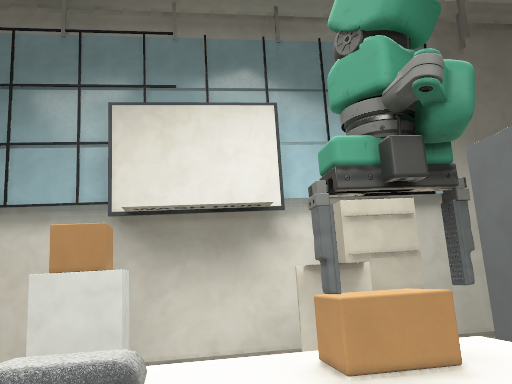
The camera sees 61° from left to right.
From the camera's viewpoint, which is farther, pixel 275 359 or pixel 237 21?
pixel 237 21

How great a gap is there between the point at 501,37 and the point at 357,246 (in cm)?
643.8

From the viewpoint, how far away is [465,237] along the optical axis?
0.385 m

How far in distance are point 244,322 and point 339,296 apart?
18.197 ft

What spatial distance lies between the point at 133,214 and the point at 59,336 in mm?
2941

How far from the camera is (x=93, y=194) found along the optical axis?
6.758 metres

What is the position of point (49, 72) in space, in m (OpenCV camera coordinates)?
(-3.315, -1.918, 7.034)

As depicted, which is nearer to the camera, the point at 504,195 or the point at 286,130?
the point at 504,195

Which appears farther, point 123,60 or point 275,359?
point 123,60

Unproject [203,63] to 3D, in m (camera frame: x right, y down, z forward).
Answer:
(-0.894, -2.189, 7.466)

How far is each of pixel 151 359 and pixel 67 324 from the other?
10.164 feet

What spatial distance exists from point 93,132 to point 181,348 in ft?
11.976

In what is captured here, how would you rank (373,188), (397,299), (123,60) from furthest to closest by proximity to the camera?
(123,60) > (397,299) > (373,188)

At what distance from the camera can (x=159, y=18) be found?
7786mm

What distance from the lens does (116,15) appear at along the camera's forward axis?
767.5 cm

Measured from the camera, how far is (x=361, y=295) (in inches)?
65.92

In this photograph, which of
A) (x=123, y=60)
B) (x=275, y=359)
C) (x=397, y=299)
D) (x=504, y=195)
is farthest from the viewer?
(x=123, y=60)

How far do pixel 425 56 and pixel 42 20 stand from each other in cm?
854.3

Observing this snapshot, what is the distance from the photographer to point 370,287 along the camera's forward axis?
16.058 ft

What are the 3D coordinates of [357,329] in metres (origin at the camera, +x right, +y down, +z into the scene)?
(0.373, 0.506, 1.611)

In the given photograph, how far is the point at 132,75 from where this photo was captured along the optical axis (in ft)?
23.732

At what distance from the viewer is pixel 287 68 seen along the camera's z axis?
7685 mm

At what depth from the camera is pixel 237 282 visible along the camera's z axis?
7073mm
